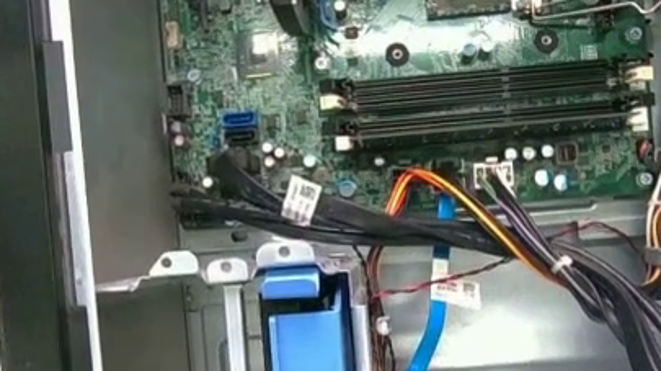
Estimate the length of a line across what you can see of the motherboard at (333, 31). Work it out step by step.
Physical span ≈ 24.5 cm
Edge pixels: (162, 31), (647, 31)
Apparent span = 647 − 162 = 485 px
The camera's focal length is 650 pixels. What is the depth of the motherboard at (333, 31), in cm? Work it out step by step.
Depth = focal length × physical span / apparent span = 650 × 24.5 / 485 = 32.8 cm
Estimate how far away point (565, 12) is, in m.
0.318
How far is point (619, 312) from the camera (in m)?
0.259
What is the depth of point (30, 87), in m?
0.180
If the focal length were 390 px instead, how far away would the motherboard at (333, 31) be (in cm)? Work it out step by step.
Depth = focal length × physical span / apparent span = 390 × 24.5 / 485 = 19.7 cm
